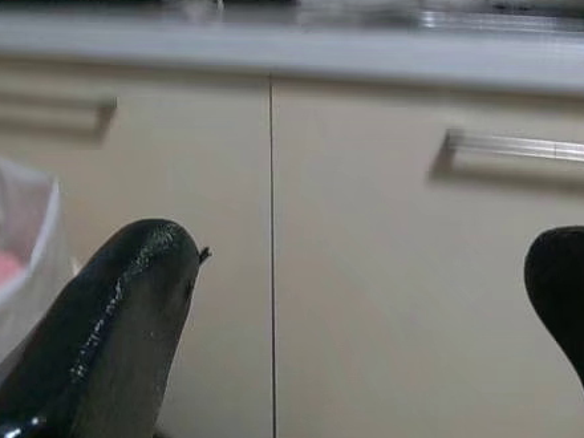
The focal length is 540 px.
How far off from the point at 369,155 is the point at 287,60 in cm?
12.6

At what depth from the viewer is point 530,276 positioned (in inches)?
4.03

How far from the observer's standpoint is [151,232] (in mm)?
92

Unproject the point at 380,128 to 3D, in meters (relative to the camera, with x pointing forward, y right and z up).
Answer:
(0.530, 0.088, 0.091)

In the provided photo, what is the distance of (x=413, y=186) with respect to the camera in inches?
21.53

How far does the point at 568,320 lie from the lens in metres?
0.090

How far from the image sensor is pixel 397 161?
1.773ft

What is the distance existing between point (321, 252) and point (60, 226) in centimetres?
27.3

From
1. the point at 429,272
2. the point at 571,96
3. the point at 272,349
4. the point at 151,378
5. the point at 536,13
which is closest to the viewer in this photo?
the point at 151,378

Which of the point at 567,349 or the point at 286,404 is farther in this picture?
the point at 286,404

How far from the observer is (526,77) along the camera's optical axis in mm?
464

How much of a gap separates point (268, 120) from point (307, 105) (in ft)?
0.150

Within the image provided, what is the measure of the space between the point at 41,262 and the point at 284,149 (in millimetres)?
255

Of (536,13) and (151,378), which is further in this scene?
(536,13)

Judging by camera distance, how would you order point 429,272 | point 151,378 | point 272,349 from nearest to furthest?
point 151,378
point 429,272
point 272,349

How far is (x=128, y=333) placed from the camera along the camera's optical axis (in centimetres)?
7.3

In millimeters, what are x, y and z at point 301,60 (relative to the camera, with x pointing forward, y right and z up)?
(519, 10, 155)

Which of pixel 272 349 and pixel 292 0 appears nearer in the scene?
pixel 272 349

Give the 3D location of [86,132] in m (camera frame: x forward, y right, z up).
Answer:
(0.628, -0.236, 0.101)

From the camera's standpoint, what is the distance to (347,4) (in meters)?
0.910

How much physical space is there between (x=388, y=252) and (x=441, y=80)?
0.196 metres

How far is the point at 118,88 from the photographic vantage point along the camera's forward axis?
59.3 centimetres
